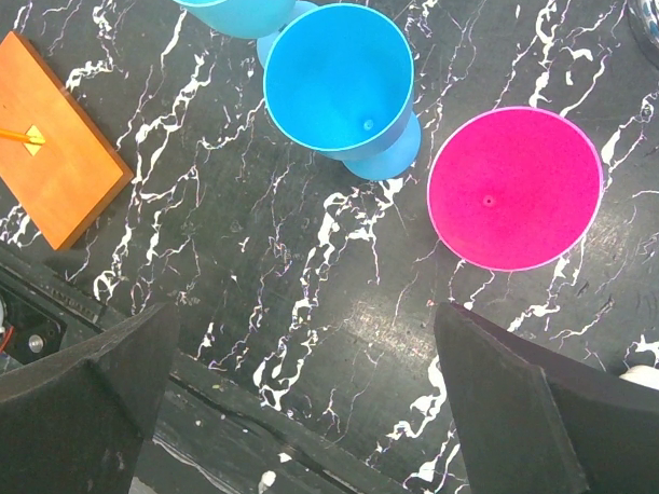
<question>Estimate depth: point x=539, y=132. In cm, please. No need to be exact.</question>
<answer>24 cm</answer>
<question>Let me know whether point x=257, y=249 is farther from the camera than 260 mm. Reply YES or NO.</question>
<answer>YES</answer>
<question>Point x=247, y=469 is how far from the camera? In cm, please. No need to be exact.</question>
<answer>46 cm</answer>
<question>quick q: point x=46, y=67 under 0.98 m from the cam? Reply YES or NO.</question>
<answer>YES</answer>
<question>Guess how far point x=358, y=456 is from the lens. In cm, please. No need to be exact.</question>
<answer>43 cm</answer>
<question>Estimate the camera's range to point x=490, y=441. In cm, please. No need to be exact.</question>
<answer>11 cm</answer>
